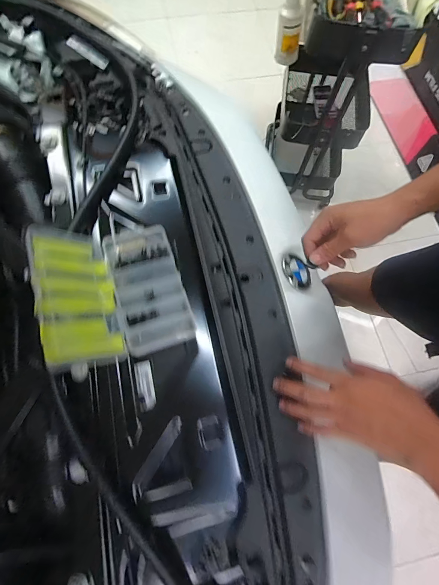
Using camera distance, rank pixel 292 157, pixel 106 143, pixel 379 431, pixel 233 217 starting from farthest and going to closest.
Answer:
pixel 292 157 → pixel 106 143 → pixel 233 217 → pixel 379 431

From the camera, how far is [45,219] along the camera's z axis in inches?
19.56

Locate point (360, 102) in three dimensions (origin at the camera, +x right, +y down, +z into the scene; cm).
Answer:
(46.3, -62.7, 93.5)

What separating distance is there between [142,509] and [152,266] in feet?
1.102

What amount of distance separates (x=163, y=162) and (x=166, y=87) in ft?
0.667

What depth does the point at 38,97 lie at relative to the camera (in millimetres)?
596

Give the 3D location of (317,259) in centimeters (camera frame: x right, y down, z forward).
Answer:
(13.9, -4.7, 40.3)

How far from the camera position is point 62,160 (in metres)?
0.538

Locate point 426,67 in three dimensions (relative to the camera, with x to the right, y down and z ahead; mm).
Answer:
(934, -1015, 1280)

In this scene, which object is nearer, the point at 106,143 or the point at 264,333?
the point at 264,333

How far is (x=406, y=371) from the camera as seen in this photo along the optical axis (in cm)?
117.8

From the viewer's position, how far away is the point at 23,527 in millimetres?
389

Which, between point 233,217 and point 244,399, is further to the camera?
point 233,217

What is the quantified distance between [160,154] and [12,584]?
693 mm

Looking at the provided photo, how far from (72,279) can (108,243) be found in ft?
0.294

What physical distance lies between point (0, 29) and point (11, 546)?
951 mm

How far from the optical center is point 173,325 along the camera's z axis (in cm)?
44.8

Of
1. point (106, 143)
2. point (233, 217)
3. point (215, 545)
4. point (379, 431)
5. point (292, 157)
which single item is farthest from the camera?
point (292, 157)

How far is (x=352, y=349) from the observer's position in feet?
4.114

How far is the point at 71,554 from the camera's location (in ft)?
1.283

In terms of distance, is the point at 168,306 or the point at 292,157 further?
the point at 292,157

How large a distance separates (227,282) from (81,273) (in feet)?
0.740

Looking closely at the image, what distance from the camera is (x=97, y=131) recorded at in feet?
1.971
